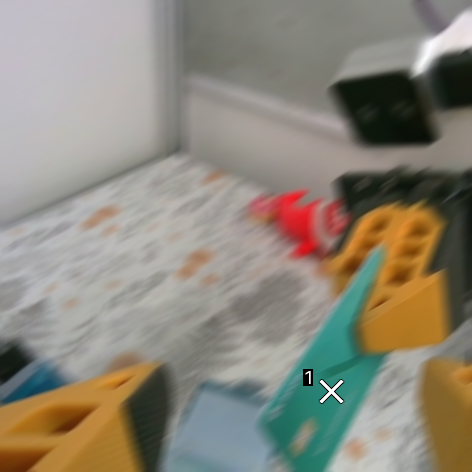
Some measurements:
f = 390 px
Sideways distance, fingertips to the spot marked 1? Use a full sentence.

Taken left-right from the claw, the spot marked 1 is located 1.5 cm to the right.

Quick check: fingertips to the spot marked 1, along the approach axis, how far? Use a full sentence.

The gripper's remaining advance to be level with the spot marked 1 is 3.6 cm.

